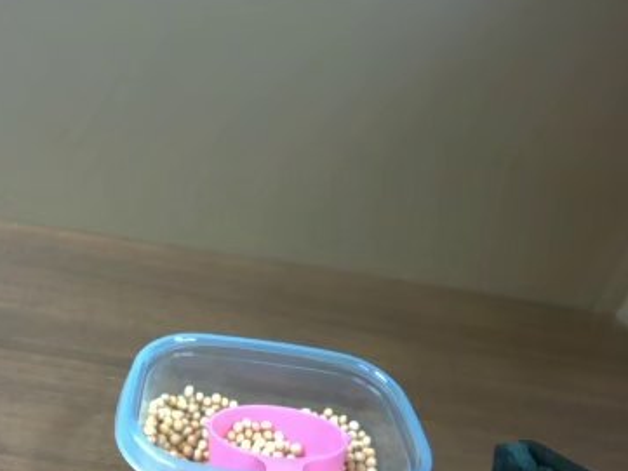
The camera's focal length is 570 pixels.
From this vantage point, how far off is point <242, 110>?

57.7 centimeters.

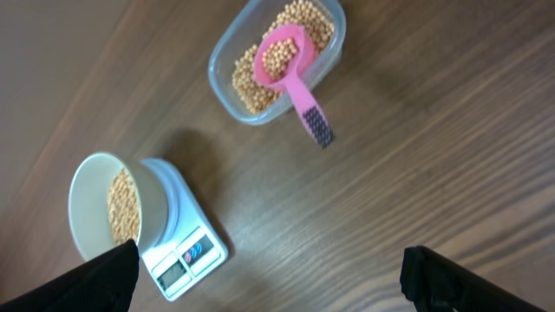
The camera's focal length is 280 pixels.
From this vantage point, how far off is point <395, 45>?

31.1 centimeters.

